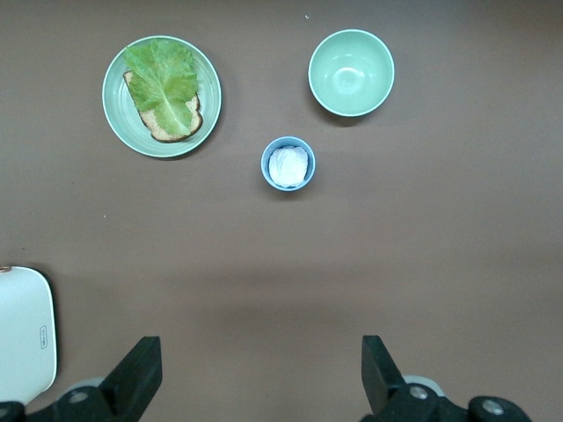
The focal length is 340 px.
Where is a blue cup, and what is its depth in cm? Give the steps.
Location: (286, 141)
Edges: (288, 136), (288, 191)
Apparent span = 191 - 136 = 55 px
Actual span: about 8.6 cm
Distance from the camera = focal length * actual span / apparent span = 340 * 8.6 / 55 = 53.2 cm
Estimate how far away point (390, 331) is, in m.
0.619
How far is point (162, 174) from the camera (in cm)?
60.0
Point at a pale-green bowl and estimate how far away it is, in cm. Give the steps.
Location: (350, 65)
Edges: (320, 103), (382, 41)
Apparent span = sqrt((382 - 320)^2 + (103 - 41)^2) = 88 px
Actual span: about 13.3 cm
Distance from the camera = focal length * actual span / apparent span = 340 * 13.3 / 88 = 51.4 cm
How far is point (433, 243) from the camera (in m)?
0.606
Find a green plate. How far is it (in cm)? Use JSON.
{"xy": [121, 114], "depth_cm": 57.9}
